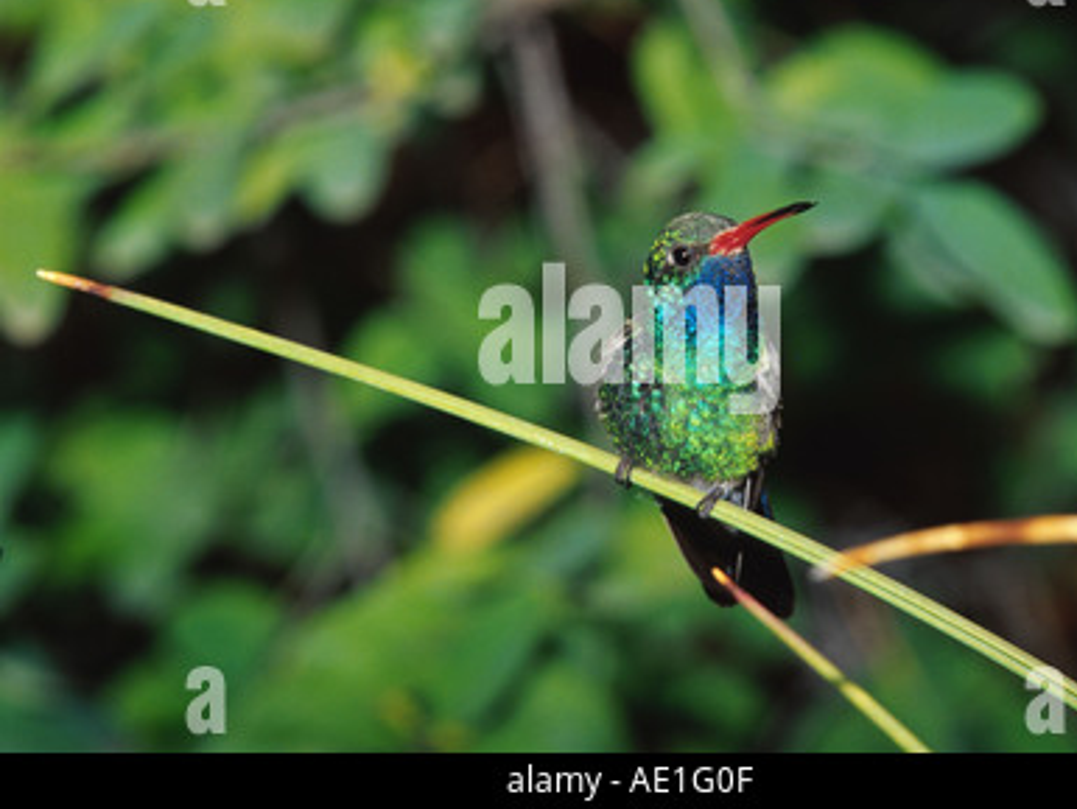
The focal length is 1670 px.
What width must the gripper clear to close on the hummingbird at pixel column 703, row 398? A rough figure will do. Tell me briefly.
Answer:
3 centimeters or so.
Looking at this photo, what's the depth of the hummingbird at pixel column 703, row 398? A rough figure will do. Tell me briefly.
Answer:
33 centimeters from the camera.
